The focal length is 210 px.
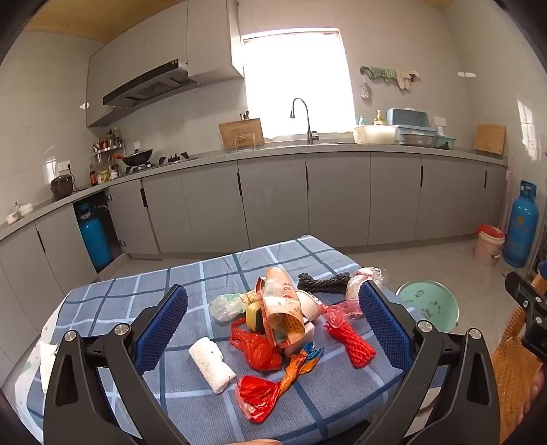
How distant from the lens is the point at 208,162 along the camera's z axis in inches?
51.43

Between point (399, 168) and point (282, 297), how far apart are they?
128.1 cm

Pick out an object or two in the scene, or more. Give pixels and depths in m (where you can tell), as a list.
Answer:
- crumpled orange printed paper wrapper (283, 308): 0.276 m
- white foam-net sleeve (212, 364)
- blue checked woven cloth (191, 403)
- ribbed red foam net (350, 342)

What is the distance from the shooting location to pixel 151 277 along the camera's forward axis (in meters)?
0.549

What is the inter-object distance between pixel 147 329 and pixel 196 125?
2.049m

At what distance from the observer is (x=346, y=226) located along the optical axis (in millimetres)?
1375

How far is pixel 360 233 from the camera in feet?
4.540

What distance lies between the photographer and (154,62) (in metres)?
1.206

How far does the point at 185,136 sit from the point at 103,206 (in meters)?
1.049

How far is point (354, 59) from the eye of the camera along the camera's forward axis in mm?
1349

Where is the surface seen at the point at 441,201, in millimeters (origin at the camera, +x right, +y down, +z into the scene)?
(1287, -173, 1207)

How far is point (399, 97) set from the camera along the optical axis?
142.3 cm

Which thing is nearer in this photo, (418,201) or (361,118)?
(418,201)

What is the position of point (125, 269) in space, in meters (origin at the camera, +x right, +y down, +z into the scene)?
(-1.329, 0.407, 1.573)

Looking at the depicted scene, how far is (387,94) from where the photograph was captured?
4.708 ft

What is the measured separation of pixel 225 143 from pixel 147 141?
0.952 meters

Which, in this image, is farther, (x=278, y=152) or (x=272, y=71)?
(x=272, y=71)

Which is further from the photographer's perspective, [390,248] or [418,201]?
[390,248]
